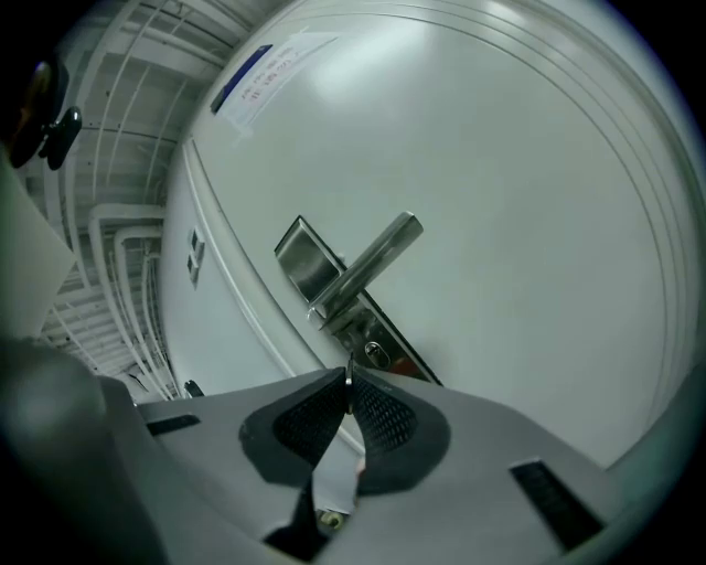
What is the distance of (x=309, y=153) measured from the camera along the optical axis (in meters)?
0.19

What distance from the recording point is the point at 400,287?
6.95 inches

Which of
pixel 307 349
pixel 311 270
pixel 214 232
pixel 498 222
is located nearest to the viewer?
pixel 498 222

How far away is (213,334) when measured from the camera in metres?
0.47

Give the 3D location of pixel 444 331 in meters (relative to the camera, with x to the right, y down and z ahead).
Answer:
(0.100, 0.050, 0.165)

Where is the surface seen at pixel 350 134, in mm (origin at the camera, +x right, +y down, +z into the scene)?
(-2, -192, 168)

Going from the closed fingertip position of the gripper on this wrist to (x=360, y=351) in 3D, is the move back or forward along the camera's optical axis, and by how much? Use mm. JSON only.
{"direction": "forward", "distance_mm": 90}

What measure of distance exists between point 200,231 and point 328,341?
53.5 cm

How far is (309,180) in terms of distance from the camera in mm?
198

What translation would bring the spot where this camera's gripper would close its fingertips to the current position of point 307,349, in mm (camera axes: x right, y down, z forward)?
(-61, 43, 132)

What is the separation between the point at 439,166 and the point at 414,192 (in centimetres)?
4.1

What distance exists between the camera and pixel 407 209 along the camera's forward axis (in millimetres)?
161

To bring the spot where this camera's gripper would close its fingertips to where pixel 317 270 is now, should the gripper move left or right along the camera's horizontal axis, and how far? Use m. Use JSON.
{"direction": "left", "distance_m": 0.036}

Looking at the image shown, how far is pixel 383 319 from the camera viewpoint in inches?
7.24

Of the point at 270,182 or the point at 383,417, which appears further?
the point at 270,182

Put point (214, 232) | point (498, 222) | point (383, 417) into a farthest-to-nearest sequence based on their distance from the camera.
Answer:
1. point (214, 232)
2. point (498, 222)
3. point (383, 417)

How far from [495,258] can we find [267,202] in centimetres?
31.0

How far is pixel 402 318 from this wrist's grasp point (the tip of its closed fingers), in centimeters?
9.9

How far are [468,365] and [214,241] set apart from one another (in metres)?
0.54

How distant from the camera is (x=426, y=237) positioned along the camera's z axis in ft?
0.52

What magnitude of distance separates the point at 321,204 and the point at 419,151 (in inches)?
5.14

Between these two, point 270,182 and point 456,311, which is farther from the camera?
point 270,182

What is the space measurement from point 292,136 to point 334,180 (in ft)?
0.40

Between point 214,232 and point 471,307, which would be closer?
point 471,307

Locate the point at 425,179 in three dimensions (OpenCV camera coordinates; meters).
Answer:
(0.077, -0.112, 0.149)

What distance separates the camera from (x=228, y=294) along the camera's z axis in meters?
0.37

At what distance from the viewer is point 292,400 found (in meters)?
0.06
